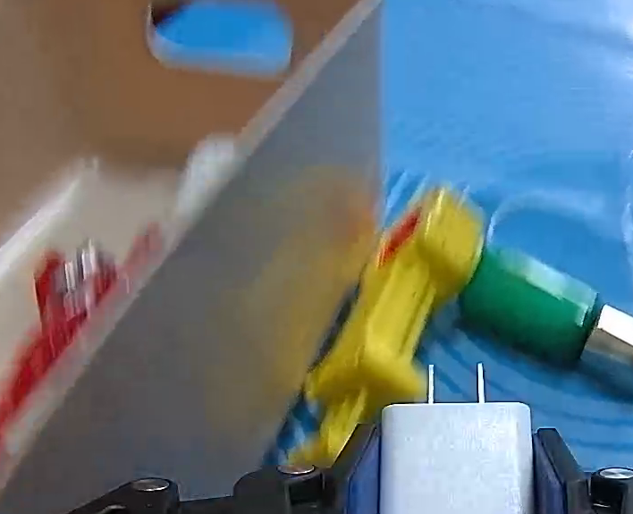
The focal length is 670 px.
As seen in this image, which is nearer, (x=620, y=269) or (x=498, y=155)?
(x=620, y=269)

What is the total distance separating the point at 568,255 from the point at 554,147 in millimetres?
72

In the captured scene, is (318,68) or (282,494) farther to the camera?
(318,68)

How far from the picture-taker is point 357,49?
7.38 inches

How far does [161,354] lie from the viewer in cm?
13.7

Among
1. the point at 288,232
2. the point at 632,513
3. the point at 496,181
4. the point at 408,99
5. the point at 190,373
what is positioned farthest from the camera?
the point at 408,99

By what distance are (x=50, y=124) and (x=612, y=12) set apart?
356mm

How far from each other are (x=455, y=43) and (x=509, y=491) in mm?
328

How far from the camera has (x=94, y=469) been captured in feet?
0.40

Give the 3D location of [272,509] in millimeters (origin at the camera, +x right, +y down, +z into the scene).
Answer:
(-7, 33, 85)

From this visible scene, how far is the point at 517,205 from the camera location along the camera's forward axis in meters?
0.28

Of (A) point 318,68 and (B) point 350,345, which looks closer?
(A) point 318,68

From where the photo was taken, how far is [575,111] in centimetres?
32.6

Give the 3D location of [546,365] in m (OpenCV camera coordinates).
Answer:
(0.082, 0.039, 0.227)

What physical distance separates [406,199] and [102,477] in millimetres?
203

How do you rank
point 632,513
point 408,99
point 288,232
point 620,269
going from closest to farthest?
1. point 632,513
2. point 288,232
3. point 620,269
4. point 408,99

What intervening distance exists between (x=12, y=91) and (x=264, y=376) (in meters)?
0.20

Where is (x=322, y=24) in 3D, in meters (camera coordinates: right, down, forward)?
(0.000, -0.087, 0.242)

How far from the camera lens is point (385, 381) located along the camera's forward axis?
0.649 feet

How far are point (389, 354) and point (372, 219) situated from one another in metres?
0.07

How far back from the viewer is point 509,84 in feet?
1.15

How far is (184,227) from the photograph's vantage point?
0.434ft

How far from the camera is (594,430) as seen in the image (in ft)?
0.68
